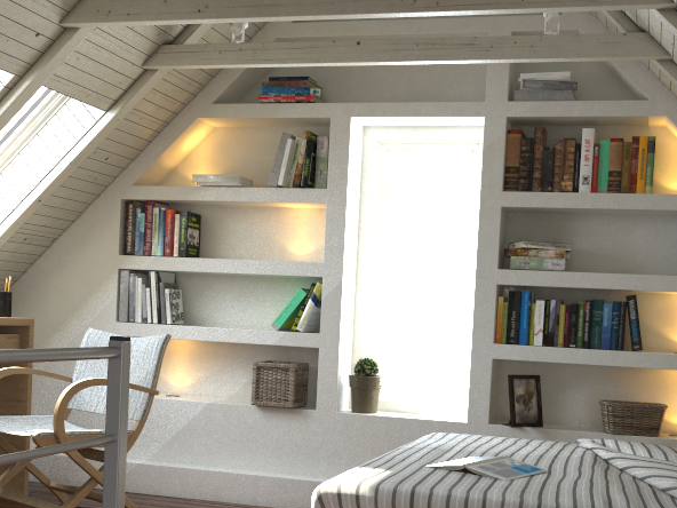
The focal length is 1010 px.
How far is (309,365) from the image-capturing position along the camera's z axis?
15.6 ft

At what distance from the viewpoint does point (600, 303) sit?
167 inches

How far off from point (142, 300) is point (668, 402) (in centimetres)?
247

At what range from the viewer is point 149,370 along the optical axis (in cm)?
369

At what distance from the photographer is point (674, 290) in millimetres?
4108

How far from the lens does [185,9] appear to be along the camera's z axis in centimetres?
359

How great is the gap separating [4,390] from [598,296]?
266 centimetres

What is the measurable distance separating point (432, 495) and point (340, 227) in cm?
221

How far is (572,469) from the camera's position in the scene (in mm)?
2886

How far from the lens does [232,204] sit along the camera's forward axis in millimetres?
4856

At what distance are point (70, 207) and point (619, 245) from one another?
2533mm

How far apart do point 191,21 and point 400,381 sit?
6.61ft

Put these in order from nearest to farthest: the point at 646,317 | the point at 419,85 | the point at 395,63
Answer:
the point at 395,63 < the point at 646,317 < the point at 419,85

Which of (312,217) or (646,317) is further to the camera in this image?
(312,217)

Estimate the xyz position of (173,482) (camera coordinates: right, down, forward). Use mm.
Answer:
(-774, 1065, 4637)

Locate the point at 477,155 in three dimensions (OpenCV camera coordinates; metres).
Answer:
(0.64, -0.45, 4.69)

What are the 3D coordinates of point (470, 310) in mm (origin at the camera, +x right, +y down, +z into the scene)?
(601, 258, 4558)

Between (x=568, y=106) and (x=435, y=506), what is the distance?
2.33 m

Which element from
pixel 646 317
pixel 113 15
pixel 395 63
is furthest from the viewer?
pixel 646 317

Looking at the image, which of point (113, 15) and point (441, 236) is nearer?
point (113, 15)

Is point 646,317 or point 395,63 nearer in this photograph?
point 395,63

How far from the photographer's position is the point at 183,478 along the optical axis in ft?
15.2

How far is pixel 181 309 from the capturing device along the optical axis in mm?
4925
